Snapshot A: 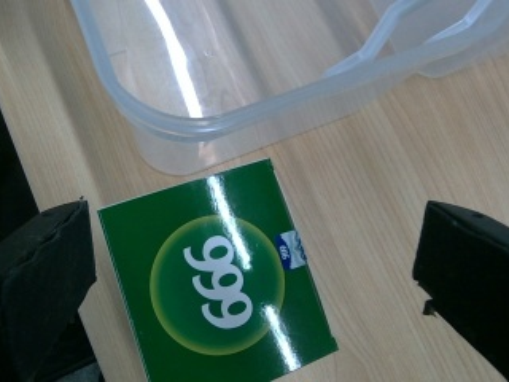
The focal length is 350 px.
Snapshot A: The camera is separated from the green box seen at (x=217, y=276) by 14 cm.
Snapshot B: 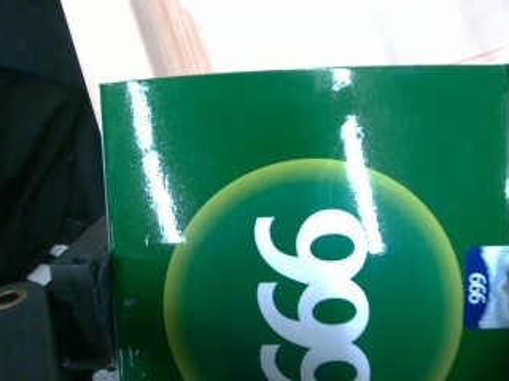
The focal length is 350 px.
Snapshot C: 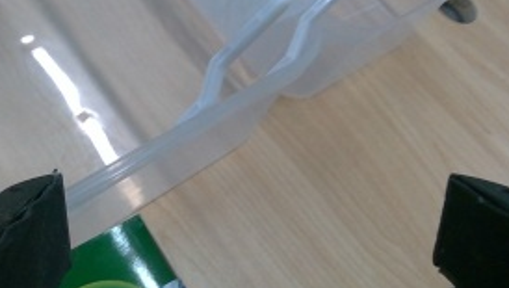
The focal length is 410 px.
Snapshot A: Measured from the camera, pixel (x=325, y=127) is 25 cm away.
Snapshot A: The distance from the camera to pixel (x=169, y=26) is 23 cm.
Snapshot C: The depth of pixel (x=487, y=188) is 8 cm.
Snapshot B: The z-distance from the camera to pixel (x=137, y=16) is 19 cm.
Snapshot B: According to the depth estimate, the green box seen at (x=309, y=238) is 7 cm from the camera.
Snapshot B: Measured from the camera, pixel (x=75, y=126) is 26 cm away.
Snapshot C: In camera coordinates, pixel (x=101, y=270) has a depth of 16 cm.
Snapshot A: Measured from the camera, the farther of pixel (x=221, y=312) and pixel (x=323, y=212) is pixel (x=323, y=212).
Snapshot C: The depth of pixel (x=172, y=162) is 27 cm.
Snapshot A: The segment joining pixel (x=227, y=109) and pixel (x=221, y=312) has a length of 14 cm.
